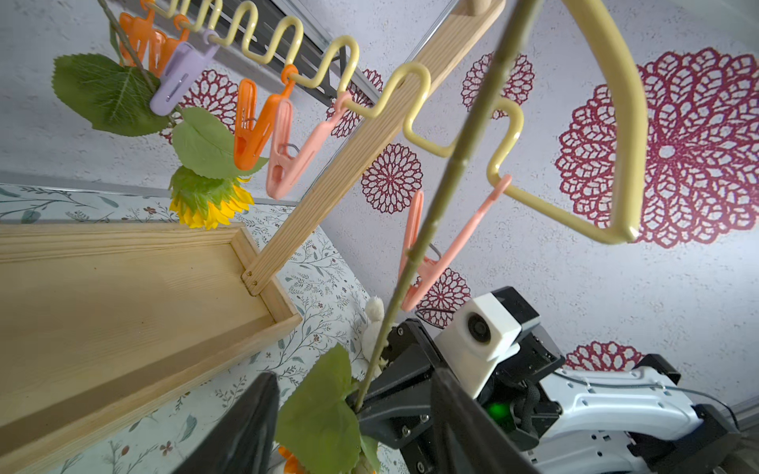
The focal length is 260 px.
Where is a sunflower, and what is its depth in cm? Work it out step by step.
Location: (213, 205)
Edges: (205, 228), (215, 179)
Size in the image = √((215 - 205)² + (228 - 179)²) = 50 px
True size ≈ 5.0 cm
Distance = focal length · true size / size in the image = 260 · 5.0 / 50 = 26.0 cm
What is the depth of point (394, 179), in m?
0.842
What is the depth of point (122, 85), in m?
0.208
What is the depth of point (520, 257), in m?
0.691
